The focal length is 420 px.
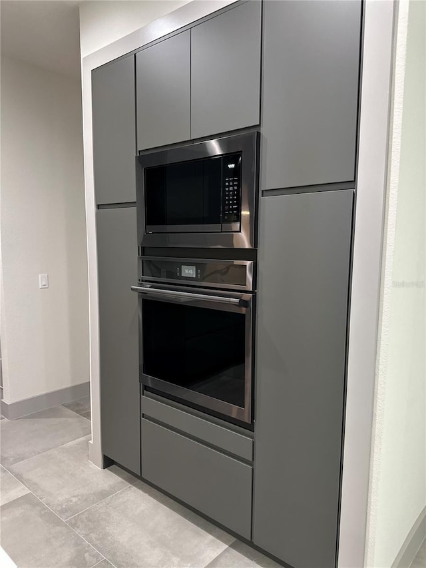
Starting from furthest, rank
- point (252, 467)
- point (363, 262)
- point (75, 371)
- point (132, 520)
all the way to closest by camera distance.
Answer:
point (75, 371) > point (132, 520) > point (252, 467) > point (363, 262)

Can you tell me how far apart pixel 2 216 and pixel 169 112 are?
1.74m

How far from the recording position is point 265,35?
1526 mm

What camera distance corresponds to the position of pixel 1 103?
2.93 meters

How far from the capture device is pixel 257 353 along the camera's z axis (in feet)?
5.47

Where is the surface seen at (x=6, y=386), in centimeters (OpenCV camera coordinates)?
(-156, 78, 314)

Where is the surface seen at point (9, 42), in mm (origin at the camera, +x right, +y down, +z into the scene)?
(-1307, -1549, 2670)

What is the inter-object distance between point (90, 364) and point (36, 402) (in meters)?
1.13

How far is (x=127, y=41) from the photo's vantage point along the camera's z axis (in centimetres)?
204

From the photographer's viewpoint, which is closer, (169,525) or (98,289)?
(169,525)

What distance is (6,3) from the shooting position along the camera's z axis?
86.2 inches

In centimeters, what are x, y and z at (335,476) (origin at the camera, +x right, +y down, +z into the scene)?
(43, 68, 148)

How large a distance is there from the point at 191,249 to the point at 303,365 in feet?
2.38

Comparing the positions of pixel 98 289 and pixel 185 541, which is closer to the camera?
pixel 185 541

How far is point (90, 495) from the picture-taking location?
88.0 inches

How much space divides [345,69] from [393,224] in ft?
1.73

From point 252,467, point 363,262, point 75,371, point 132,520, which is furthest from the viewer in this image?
point 75,371

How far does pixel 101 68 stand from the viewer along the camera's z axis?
2174mm

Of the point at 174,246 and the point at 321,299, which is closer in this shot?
the point at 321,299

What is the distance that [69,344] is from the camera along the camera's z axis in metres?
3.48

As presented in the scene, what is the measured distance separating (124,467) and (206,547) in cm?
74

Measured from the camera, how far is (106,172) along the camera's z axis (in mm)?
2232

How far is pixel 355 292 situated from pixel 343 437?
1.68 feet
